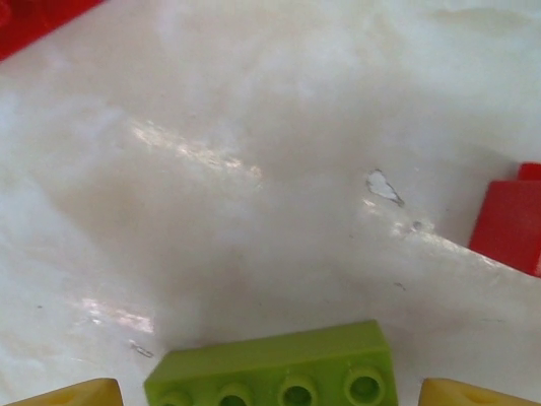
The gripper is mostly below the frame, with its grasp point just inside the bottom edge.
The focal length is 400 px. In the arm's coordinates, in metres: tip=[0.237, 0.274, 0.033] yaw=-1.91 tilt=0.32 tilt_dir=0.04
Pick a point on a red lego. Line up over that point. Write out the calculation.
Red lego: pixel (535, 220)
Spot straight below the gripper: (272, 390)
Offset right in the image ≈ 0.054 m
Offset up in the image ≈ 0.042 m
Image right, in the arm's axes = (cos(yaw), sin(yaw)) = (cos(-1.91), sin(-1.91)) = (-0.333, -0.943)
Image up, in the arm's axes = (-sin(yaw), cos(yaw)) = (0.943, -0.333)
Move = offset right · image right + offset up · image up = 0.054 · (-0.333, -0.943) + 0.042 · (0.943, -0.333) = (0.022, -0.065) m
Goal = tip + move = (0.237, 0.274) + (0.022, -0.065) = (0.259, 0.209) m
Distance to move = √(0.022² + (-0.065)²) = 0.069 m
Lined up already (within 0.02 m)? 0.069 ≥ 0.02, so no
